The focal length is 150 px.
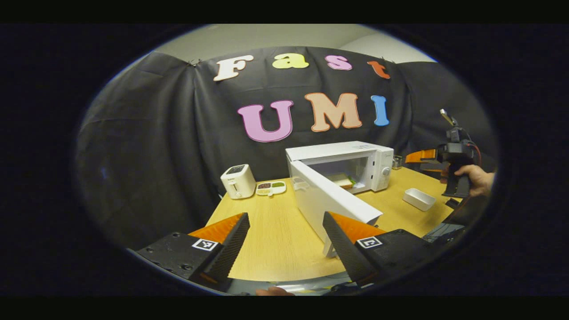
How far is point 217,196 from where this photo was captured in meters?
0.872

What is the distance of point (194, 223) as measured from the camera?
624mm

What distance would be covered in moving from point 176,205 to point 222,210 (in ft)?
0.871

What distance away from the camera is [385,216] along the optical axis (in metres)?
0.369

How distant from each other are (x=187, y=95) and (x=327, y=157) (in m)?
0.875

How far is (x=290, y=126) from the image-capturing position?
79.3cm

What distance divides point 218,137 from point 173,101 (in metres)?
0.390

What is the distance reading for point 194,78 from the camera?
628mm

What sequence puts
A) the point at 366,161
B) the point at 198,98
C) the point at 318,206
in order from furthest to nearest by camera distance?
the point at 198,98, the point at 366,161, the point at 318,206

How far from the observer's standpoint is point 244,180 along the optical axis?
647mm

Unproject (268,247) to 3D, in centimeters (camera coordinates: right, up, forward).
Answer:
(-4.9, -28.5, 34.6)

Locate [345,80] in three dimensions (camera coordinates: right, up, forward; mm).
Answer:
(397, 608, 726)

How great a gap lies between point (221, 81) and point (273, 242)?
954 mm

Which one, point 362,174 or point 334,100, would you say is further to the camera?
point 334,100

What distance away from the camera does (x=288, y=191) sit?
2.342ft

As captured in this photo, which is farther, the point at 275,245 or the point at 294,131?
the point at 294,131

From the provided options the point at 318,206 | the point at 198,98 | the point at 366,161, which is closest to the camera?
the point at 318,206

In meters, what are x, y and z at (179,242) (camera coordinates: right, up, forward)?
(-0.069, -0.060, 0.059)

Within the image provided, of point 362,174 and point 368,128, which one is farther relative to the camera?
point 368,128

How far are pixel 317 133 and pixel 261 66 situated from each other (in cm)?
59.6

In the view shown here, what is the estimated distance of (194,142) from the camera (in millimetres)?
709

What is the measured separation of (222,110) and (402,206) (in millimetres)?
1041

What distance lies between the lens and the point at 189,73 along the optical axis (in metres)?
0.593
